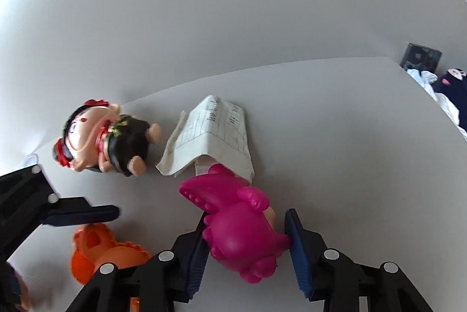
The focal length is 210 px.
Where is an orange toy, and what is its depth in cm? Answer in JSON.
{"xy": [104, 255], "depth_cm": 8.8}
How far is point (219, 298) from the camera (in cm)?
10.1
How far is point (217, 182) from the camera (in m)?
0.10
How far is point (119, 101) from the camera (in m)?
0.19
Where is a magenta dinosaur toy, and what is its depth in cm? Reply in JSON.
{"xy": [238, 228], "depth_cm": 8.8}
